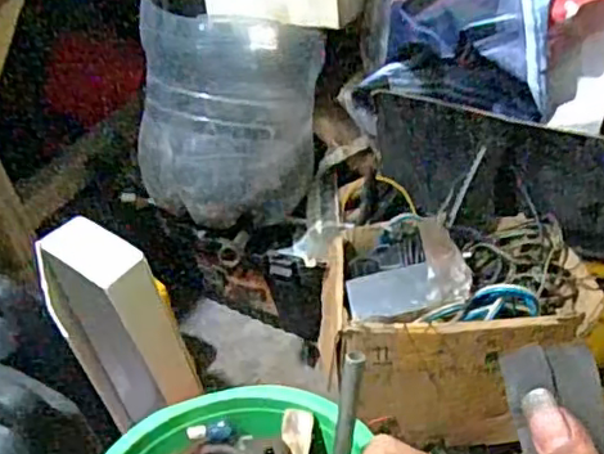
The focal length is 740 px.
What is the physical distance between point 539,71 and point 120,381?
64.0 centimetres

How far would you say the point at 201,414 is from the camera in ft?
2.239

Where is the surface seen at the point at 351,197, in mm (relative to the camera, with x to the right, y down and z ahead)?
(75, -37, 1088)

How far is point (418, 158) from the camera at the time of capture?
40.20 inches

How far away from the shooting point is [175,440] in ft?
2.196

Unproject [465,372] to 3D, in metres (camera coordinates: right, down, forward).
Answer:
(0.184, 0.163, 0.802)

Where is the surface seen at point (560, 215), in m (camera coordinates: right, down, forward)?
(0.328, -0.012, 0.925)

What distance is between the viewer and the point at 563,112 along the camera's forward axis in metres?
0.903

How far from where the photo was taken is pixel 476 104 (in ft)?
3.127

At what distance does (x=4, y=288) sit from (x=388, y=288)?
425 mm

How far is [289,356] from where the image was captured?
1130 millimetres

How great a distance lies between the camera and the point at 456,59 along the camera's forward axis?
918 millimetres

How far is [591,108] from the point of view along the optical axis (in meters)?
0.885

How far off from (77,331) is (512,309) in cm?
53.1

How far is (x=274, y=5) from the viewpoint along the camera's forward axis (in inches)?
39.19
